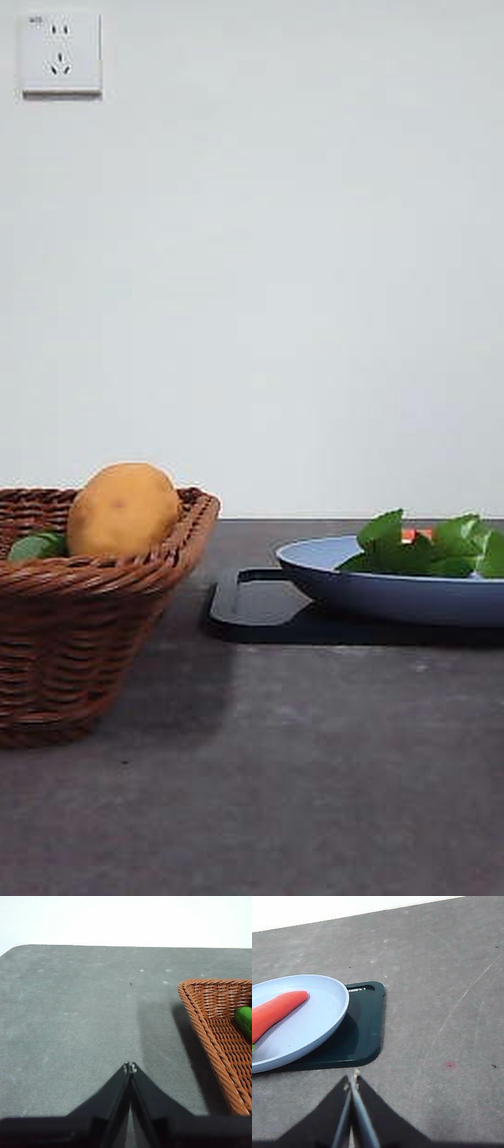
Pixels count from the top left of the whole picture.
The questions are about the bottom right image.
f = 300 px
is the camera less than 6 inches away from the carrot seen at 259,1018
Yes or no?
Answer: no
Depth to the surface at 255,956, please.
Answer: 620 millimeters
